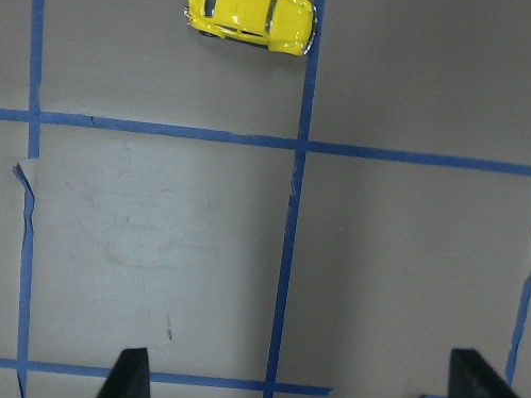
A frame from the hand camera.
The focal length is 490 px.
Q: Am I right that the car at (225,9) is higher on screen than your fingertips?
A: Yes.
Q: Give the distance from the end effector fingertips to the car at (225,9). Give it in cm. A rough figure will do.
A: 32 cm.
